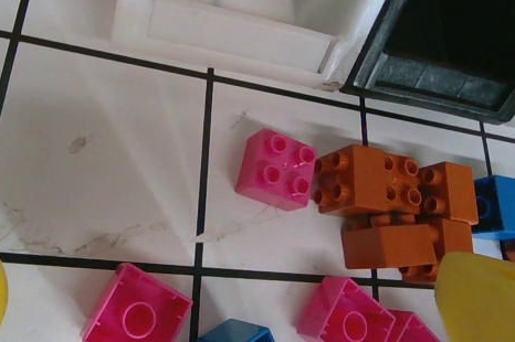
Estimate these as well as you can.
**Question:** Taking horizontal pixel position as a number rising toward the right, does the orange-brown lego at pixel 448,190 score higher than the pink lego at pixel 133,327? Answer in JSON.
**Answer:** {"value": "yes"}

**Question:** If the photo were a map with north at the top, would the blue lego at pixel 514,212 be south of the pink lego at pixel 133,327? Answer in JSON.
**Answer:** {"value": "no"}

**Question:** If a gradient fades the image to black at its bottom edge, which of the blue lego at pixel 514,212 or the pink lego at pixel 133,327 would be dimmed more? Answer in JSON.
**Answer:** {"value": "the pink lego"}

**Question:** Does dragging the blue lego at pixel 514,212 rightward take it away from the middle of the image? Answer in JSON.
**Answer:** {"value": "yes"}

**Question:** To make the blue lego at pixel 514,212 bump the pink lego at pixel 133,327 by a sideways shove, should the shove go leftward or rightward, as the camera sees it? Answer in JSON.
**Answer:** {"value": "leftward"}

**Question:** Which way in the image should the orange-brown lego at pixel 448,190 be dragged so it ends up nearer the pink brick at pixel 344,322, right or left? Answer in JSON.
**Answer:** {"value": "left"}

